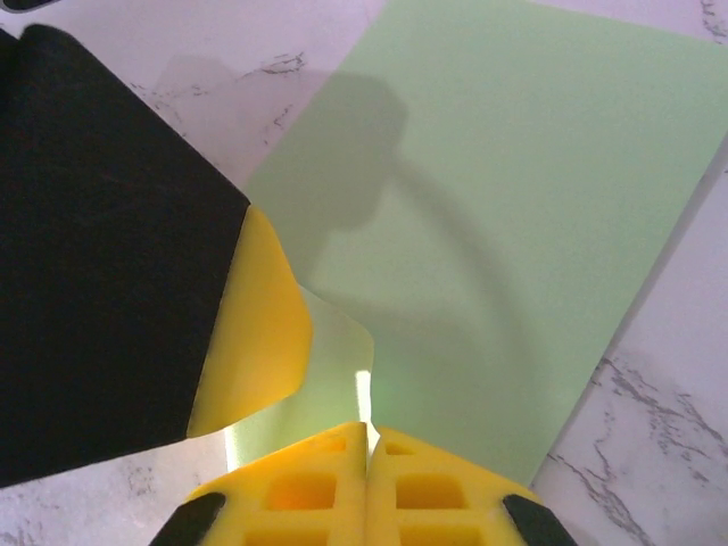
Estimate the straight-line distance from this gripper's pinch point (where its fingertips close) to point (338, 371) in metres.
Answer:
0.019

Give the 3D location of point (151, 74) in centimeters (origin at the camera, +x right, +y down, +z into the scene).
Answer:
(-6.9, -6.6, 14.4)

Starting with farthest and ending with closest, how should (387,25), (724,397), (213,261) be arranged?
(387,25) > (724,397) > (213,261)

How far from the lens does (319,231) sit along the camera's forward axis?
0.116 metres

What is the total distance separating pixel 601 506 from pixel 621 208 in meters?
0.066

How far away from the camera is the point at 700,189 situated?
0.104 meters

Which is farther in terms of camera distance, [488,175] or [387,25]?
[387,25]

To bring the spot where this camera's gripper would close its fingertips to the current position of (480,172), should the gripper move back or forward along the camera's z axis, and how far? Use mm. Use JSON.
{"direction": "forward", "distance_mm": 21}

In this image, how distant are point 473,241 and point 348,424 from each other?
0.052 m

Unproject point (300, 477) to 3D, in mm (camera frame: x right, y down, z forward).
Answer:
(-10, 32, 70)

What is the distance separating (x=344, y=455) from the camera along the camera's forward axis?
0.076 meters

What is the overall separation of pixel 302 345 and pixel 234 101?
0.276ft

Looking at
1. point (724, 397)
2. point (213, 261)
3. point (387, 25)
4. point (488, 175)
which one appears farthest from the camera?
point (387, 25)

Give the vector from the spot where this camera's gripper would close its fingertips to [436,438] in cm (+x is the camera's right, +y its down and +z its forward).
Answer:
(1.5, -0.1, 0.3)

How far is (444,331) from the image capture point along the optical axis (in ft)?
0.337

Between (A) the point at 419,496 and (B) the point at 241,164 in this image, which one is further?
(B) the point at 241,164

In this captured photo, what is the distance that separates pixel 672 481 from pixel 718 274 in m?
0.046

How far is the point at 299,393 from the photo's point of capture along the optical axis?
0.103m

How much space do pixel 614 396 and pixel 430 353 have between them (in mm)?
39

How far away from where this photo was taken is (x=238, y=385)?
65 mm

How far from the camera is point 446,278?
10.7 centimetres

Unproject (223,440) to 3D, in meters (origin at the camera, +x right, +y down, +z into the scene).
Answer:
(-0.032, 0.038, 0.102)

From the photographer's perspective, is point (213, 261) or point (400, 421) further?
point (400, 421)

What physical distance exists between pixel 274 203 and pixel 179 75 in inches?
2.36

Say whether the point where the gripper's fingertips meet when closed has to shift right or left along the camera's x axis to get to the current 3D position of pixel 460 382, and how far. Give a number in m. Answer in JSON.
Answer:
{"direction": "right", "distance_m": 0.021}

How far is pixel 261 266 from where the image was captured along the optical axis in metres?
0.069

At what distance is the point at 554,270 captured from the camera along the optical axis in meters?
0.104
